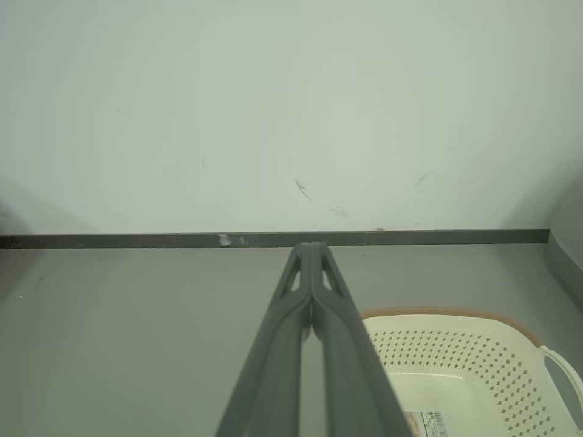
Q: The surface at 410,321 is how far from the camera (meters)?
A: 0.426
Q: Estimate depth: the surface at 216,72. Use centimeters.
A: 50.5
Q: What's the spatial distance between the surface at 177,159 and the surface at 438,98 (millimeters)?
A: 520
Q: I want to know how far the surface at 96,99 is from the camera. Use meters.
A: 0.550
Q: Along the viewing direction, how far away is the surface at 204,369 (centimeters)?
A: 51.9
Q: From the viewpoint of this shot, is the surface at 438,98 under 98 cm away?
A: Yes
